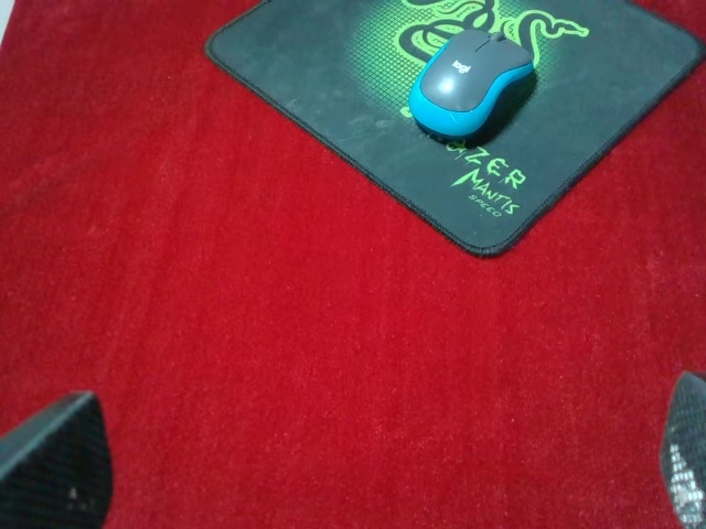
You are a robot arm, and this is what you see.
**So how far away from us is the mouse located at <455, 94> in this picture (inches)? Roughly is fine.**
17 in

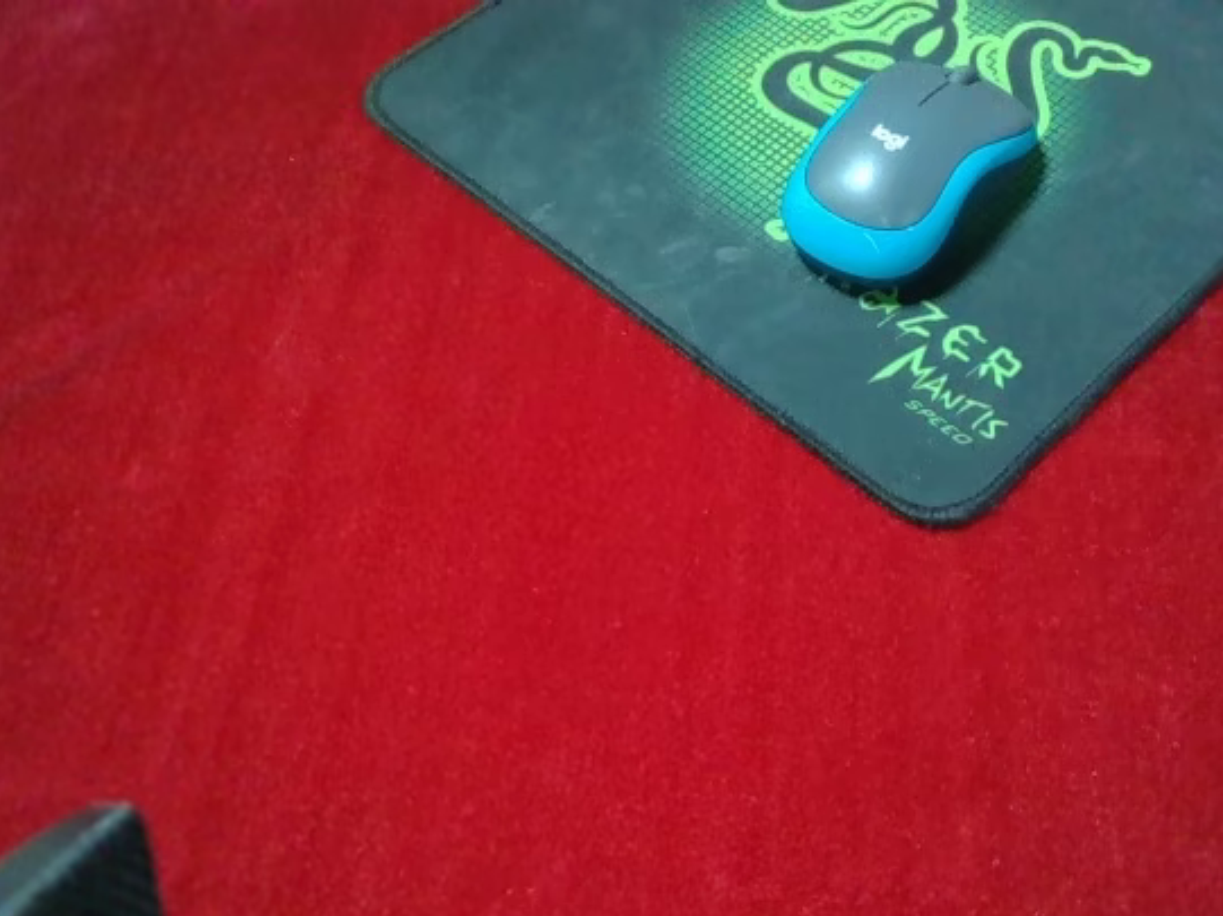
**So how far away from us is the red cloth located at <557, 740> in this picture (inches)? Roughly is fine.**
15 in

